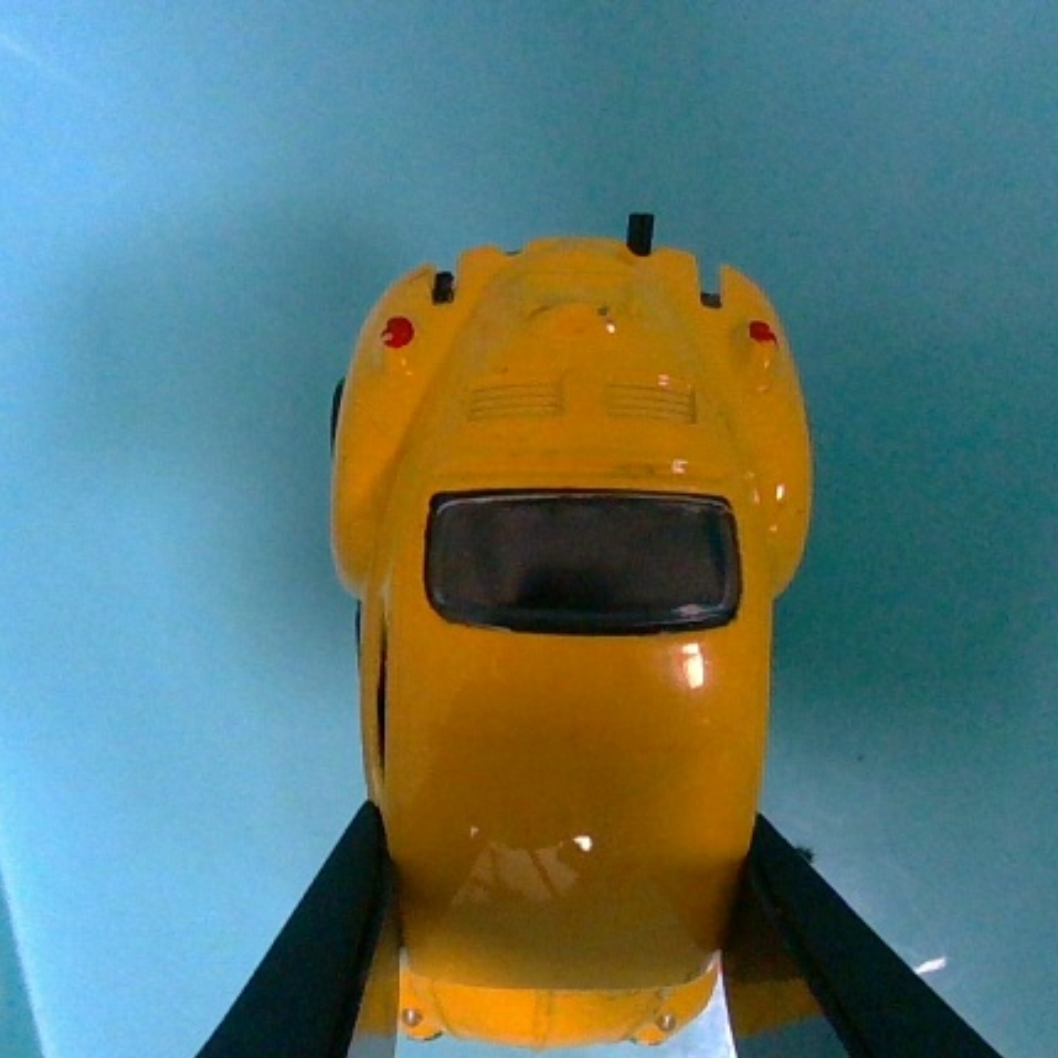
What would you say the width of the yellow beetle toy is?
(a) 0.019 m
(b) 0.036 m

b

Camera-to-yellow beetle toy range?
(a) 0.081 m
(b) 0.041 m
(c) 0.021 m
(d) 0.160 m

a

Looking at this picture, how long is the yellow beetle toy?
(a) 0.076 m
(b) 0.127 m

a

